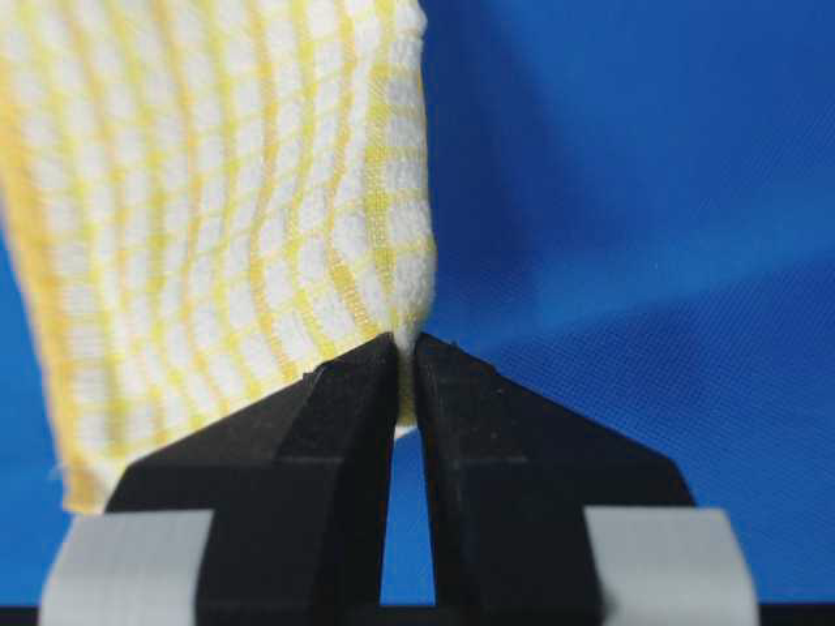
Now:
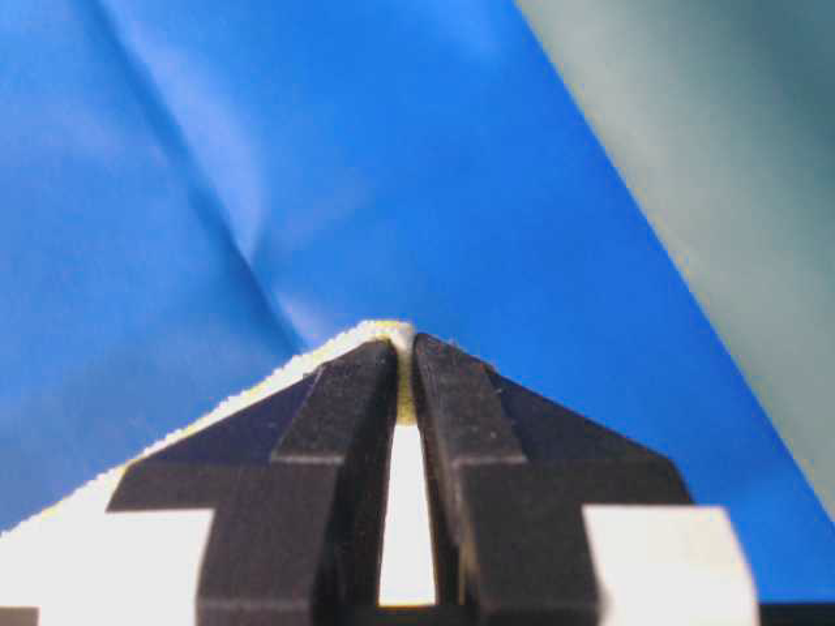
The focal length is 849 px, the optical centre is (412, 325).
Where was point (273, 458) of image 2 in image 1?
on the gripper
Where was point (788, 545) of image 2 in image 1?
out of view
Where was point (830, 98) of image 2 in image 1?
out of view
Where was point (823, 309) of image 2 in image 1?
out of view
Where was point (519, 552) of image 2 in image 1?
on the gripper
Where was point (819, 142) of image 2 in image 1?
out of view
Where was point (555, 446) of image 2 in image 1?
on the gripper
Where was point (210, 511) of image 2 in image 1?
on the gripper
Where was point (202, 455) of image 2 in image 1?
on the gripper
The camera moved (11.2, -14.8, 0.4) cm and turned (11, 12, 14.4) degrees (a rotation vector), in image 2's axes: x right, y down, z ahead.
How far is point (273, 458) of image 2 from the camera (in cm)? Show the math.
Same point in image 1: it moves with the camera, so can't triangulate
Estimated depth ≈ 8.6 cm
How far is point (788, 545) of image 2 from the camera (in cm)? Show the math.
Same point in image 1: out of view, so can't triangulate
Estimated depth ≈ 27.2 cm
